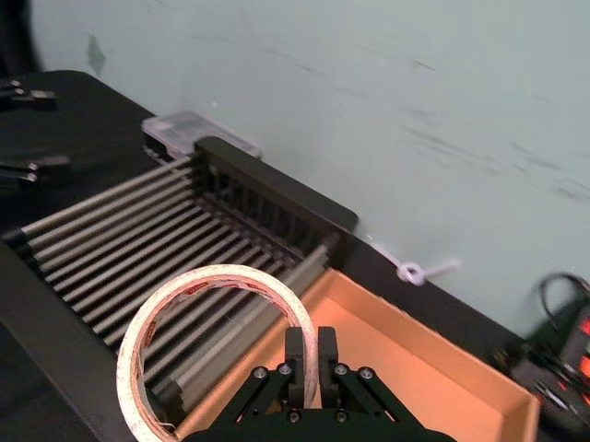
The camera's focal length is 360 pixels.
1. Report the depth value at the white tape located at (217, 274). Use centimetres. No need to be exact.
19 cm
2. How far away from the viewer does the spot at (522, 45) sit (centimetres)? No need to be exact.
27 cm
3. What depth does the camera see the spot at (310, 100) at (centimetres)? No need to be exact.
42 cm
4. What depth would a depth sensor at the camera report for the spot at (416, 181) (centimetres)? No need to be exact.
38 cm
